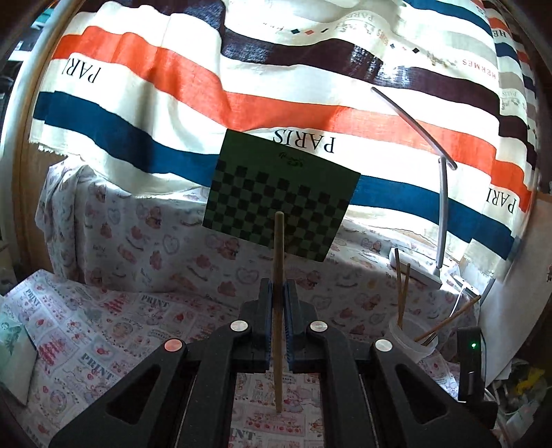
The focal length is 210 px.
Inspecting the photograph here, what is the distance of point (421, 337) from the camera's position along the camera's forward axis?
26.0 centimetres

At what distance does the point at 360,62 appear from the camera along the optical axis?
258mm

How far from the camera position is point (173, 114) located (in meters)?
0.25

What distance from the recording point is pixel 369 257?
1.218 feet

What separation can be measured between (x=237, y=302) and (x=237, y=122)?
0.29 metres

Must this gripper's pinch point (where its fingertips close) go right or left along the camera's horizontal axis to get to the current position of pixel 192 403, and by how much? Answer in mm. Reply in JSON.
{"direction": "left", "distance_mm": 22}

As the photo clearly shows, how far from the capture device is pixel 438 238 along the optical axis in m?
0.34

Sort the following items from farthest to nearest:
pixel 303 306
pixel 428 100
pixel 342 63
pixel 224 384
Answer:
1. pixel 428 100
2. pixel 342 63
3. pixel 303 306
4. pixel 224 384

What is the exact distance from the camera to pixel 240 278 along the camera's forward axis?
324 mm

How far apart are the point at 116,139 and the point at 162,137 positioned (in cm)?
8.4

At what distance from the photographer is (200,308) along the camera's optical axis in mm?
317

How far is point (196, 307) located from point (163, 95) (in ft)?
1.10

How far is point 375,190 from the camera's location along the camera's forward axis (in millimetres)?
391

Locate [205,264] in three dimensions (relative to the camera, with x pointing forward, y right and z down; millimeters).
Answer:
(318, -108, 53)

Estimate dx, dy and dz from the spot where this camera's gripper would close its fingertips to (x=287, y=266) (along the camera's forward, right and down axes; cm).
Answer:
(18.5, 2.0, 2.0)

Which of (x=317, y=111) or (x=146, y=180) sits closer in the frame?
(x=146, y=180)

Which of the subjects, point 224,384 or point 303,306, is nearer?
point 224,384

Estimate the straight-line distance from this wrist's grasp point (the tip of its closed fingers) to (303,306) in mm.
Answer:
37

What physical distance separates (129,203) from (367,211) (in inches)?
17.51

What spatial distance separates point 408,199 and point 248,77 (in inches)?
15.24

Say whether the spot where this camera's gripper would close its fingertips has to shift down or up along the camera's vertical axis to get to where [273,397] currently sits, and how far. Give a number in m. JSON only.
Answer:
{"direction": "down", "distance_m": 0.175}

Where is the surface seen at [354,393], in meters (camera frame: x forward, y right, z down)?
(0.044, 0.023, 0.046)

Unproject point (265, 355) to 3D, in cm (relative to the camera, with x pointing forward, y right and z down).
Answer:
(6.8, -0.3, 4.6)

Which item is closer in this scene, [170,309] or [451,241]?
[170,309]

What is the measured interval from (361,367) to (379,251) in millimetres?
409

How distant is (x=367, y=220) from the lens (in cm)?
41.0

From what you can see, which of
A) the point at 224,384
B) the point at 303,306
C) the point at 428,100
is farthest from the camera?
the point at 428,100
